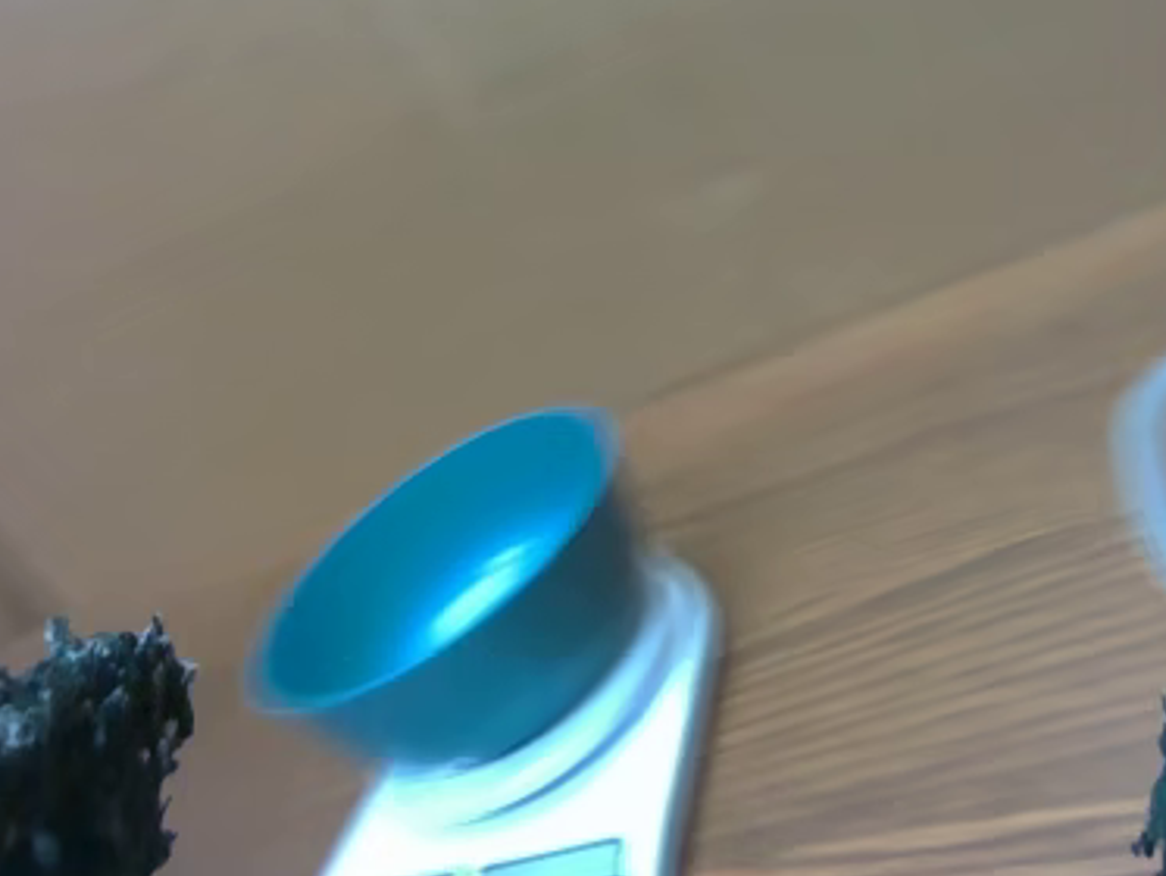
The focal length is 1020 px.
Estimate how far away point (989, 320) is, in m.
0.556
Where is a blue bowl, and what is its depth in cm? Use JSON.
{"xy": [489, 542], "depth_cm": 48.3}
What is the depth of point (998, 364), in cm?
51.2
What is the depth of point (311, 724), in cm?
35.4
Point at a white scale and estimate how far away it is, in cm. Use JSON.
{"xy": [564, 814], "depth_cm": 35.7}
